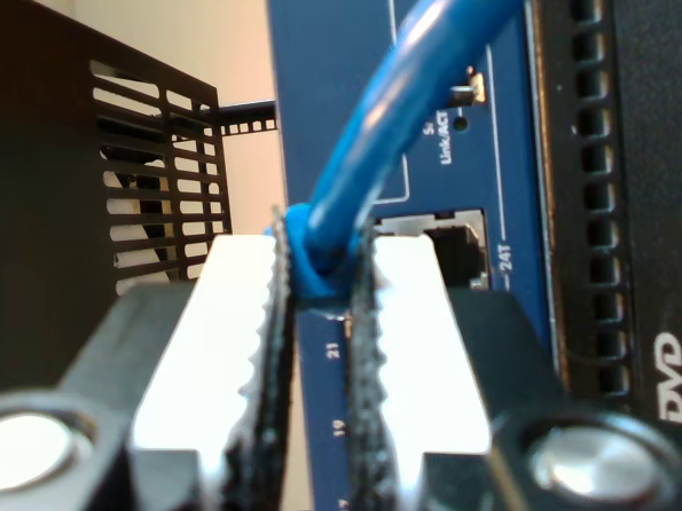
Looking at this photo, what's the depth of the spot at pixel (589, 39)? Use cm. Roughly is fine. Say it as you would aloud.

eleven centimetres

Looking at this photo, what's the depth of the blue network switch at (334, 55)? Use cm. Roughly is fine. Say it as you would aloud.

twelve centimetres

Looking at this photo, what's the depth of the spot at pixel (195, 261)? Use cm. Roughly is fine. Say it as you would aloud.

forty-eight centimetres

